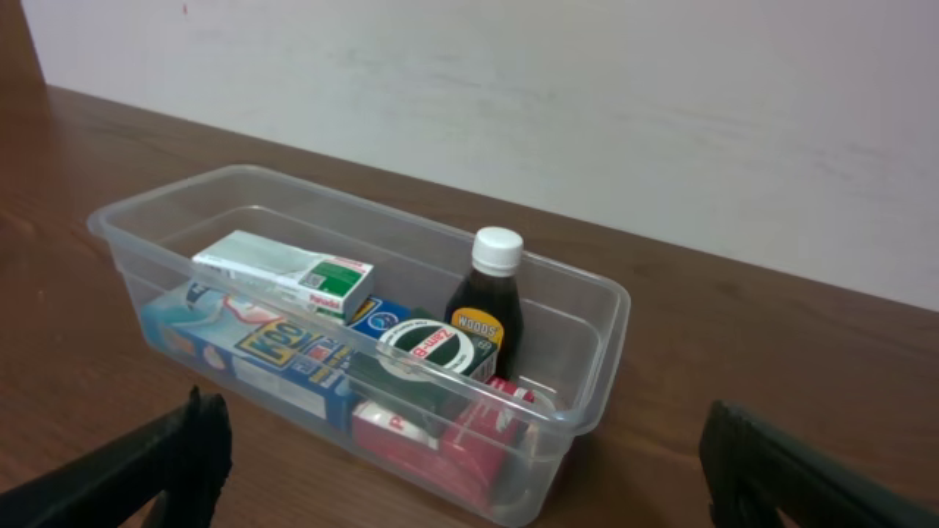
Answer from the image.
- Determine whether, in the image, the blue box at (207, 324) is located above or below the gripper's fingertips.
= above
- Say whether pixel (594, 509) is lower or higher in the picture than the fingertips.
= lower
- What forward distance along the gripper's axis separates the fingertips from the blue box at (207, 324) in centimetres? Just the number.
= 19.4
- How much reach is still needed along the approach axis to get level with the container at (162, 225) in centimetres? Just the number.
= 24.1
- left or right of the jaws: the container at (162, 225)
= left
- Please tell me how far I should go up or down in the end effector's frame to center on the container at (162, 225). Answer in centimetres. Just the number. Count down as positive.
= 4.4
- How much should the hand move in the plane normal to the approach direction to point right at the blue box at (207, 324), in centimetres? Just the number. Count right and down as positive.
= [-17.1, 9.6]
